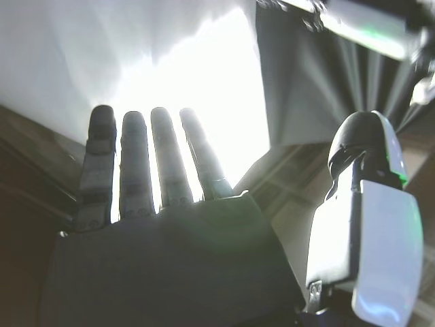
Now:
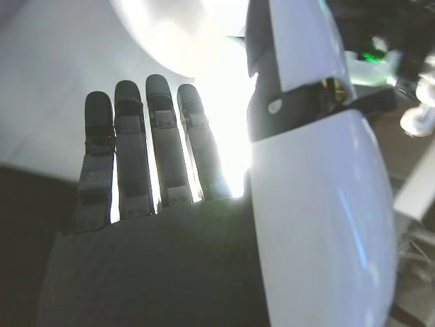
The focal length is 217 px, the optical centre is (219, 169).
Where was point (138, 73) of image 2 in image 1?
[123, 32]
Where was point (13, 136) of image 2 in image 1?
out of view
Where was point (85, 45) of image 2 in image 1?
out of view
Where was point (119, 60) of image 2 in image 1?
[108, 10]
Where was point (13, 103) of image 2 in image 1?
out of view
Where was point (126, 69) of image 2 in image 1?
[113, 23]
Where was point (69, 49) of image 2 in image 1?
out of view
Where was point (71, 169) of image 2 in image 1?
[22, 100]
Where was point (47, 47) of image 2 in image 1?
out of view
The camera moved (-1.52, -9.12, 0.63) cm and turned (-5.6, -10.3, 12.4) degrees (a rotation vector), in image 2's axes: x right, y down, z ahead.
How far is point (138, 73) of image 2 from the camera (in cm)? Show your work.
In image 1: (123, 32)
Lens distortion: too large to triangulate
Estimated depth ≈ 43.9 cm
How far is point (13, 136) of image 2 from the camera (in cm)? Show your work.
In image 1: out of view, so can't triangulate
Estimated depth ≈ 32.4 cm
